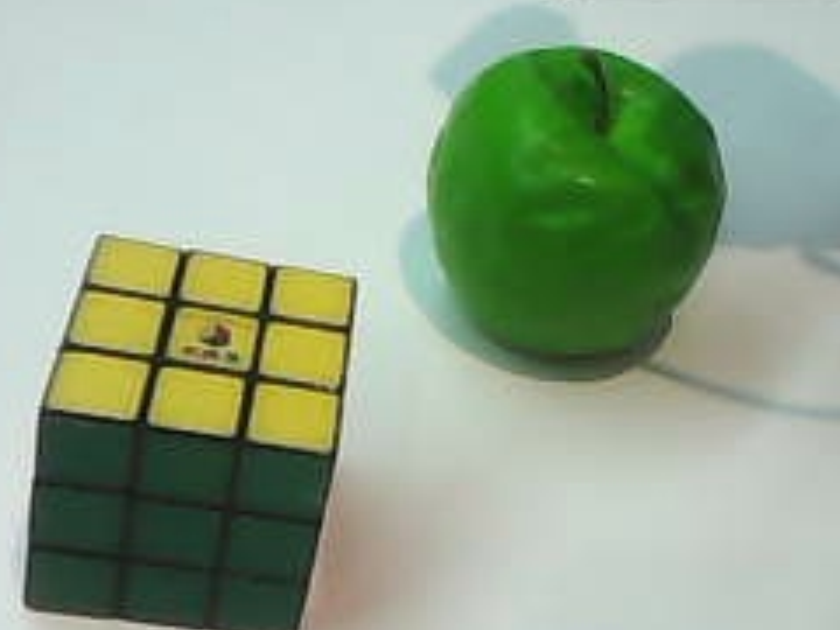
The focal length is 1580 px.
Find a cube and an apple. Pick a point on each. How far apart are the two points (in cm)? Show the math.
Cube: pixel (187, 425), depth ≈ 30.4 cm
Apple: pixel (575, 187), depth ≈ 39.2 cm
Gap across the image ≈ 9.1 cm
Depth gap = 39.2 − 30.4 = 8.8 cm
Straight-line distance = √(gap across the image² + depth gap²) = √(9.1² + 8.8²) = 12.7 cm
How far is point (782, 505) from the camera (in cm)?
41.3
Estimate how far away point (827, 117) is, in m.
0.583
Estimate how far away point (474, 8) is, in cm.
58.3
